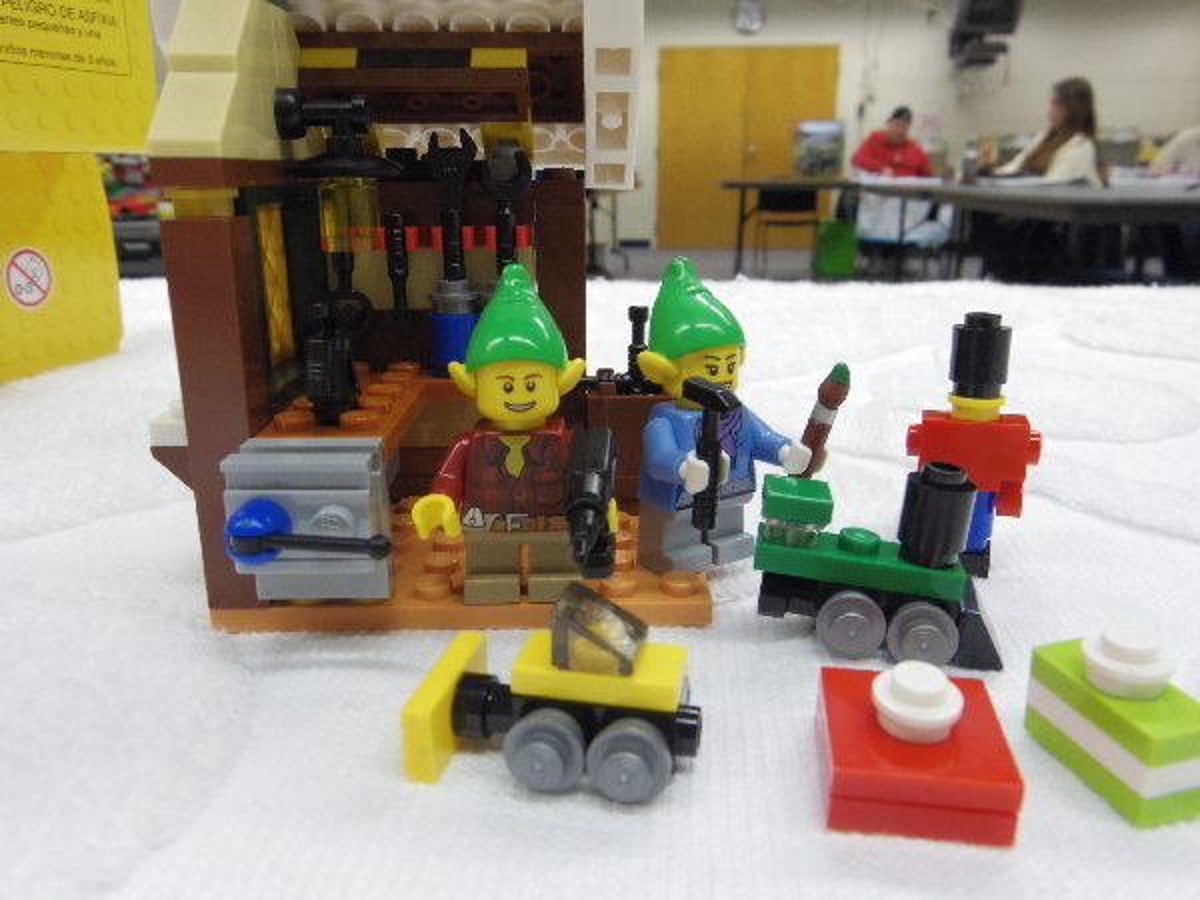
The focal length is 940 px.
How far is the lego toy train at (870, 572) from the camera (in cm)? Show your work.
Edge pixels: (765, 476), (1001, 667)
Real size ≈ 3.6 cm
Apparent size = √((1001 − 765)² + (667 − 476)²) = 304 px
Distance = focal length × real size ÷ apparent size = 940 × 3.6 ÷ 304 = 11.1 cm
